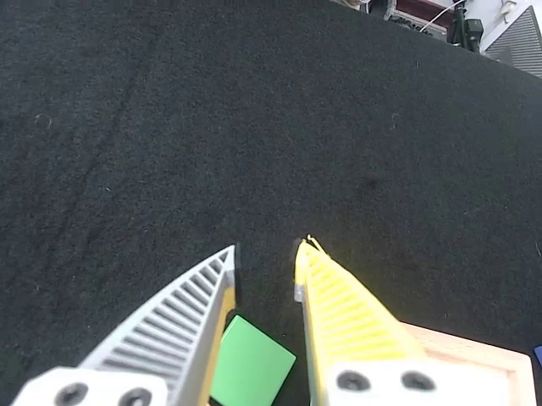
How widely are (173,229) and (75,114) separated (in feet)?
0.292

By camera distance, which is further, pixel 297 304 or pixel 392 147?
pixel 392 147

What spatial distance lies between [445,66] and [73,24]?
28.1cm

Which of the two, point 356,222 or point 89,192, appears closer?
point 89,192

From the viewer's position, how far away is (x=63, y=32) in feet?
0.800

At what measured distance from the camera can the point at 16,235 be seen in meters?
0.185

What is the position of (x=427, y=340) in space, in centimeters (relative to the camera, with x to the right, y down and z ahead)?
(8.7, 7.5, 20.4)

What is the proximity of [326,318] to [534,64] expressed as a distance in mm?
1092

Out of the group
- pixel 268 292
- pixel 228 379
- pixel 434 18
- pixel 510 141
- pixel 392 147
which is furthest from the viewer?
pixel 434 18

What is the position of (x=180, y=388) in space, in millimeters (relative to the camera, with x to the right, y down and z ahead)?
(-16, 38, 76)

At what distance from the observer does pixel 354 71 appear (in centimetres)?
29.0

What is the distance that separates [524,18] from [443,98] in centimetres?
90.7

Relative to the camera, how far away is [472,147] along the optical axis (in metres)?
0.285

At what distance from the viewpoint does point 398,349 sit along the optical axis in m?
0.086

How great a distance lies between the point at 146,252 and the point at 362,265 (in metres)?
0.119

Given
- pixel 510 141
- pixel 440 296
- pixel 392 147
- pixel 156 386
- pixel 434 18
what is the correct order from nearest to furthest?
pixel 156 386 → pixel 440 296 → pixel 392 147 → pixel 510 141 → pixel 434 18

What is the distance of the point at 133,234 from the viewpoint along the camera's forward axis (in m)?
0.198

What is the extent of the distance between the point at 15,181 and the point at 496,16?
1260 mm

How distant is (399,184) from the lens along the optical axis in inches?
9.96

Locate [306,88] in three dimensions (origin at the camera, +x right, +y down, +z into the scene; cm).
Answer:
(3.2, -7.7, 27.1)

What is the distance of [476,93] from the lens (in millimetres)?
313

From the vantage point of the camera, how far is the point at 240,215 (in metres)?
0.217
